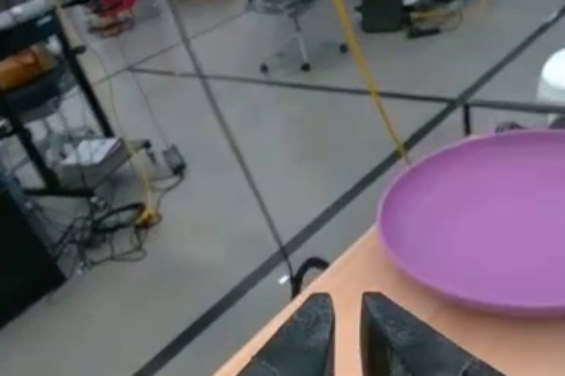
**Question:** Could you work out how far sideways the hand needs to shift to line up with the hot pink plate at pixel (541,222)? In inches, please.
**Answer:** Right by 6in.

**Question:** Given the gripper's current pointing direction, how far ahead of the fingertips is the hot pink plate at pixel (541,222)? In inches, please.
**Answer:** ~9in.

